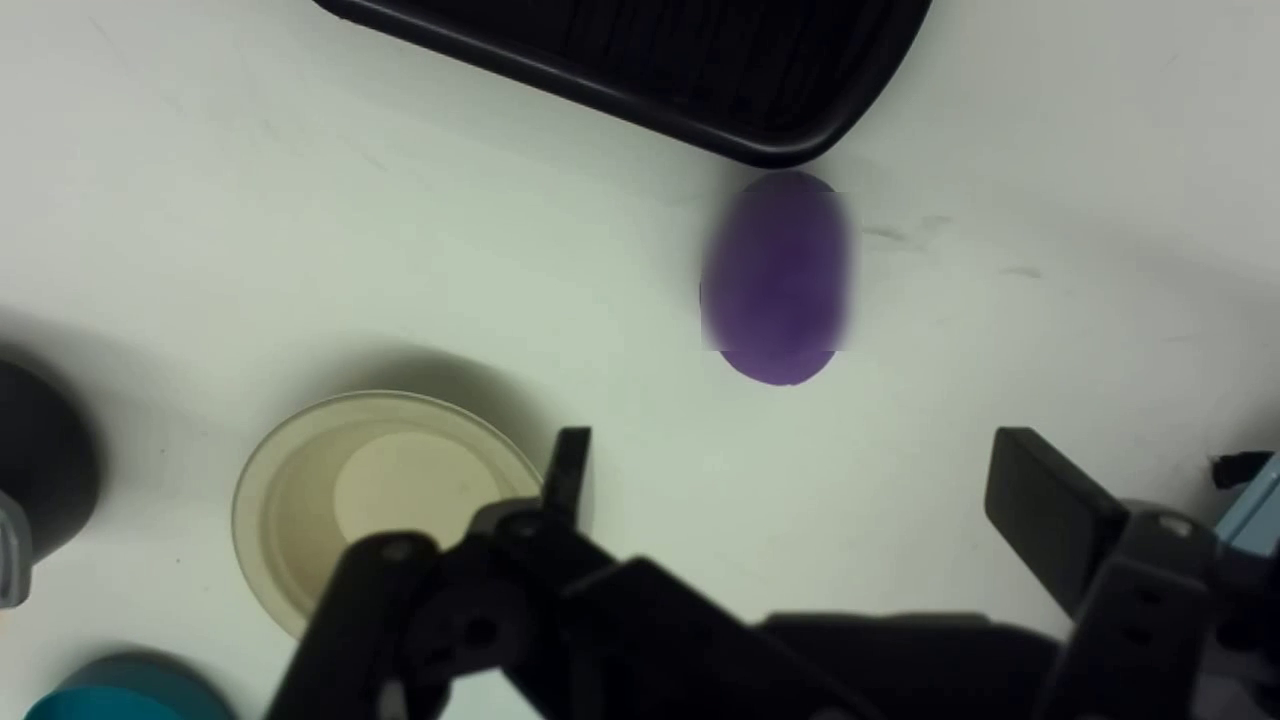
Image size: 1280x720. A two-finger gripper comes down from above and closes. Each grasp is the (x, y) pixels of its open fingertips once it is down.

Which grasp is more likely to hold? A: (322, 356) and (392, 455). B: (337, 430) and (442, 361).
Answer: A

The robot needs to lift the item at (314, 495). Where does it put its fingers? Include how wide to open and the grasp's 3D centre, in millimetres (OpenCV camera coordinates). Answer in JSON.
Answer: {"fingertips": [[277, 378], [387, 463]], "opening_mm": 66, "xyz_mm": [-152, 29, 360]}

